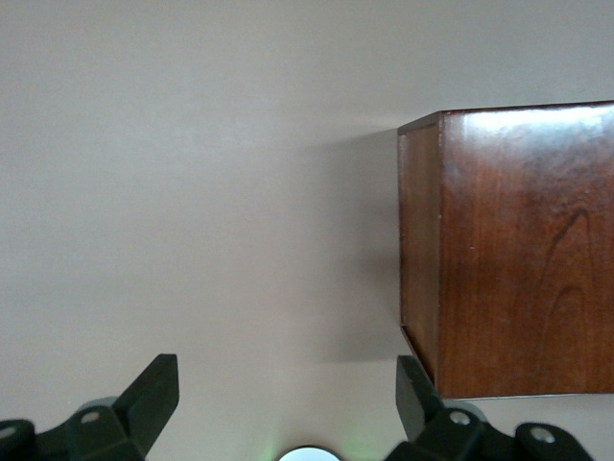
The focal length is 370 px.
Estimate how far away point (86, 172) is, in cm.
62.2
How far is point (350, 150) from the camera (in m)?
0.609
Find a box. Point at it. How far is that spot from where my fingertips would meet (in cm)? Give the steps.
Where the fingertips would meet: at (286, 375), depth ≈ 16.4 cm
Box: at (519, 250), depth ≈ 41.9 cm
Forward = object depth - fingertip depth = 41.9 - 16.4 = 25.5 cm
Right of the fingertips ≈ 24.8 cm
Down from the fingertips ≈ -4.5 cm
Distance = sqrt(forward^2 + right^2 + down^2) = sqrt(25.5^2 + 24.8^2 + (-4.5)^2) = 35.9 cm
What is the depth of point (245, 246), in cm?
64.3
